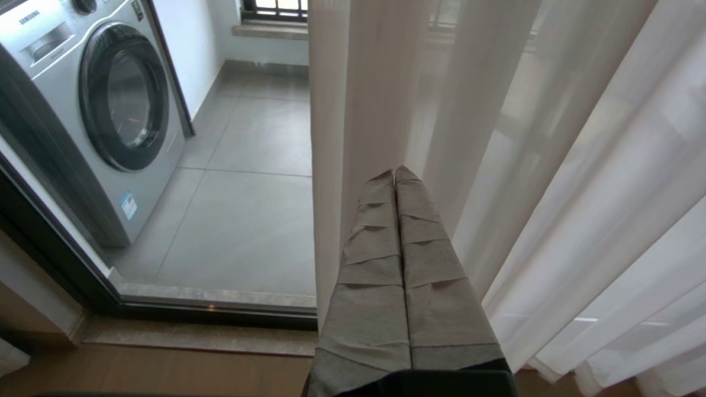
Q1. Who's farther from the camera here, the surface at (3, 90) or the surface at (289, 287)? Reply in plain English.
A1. The surface at (289, 287) is the farther one.

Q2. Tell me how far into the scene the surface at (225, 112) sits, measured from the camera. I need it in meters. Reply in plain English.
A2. 1.8 m from the camera.

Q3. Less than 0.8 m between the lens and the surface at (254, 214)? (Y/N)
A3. N

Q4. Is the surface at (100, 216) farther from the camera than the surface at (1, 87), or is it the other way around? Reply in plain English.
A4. The surface at (100, 216) is more distant.

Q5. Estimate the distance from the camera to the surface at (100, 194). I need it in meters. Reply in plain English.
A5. It's roughly 1.2 m from the lens.

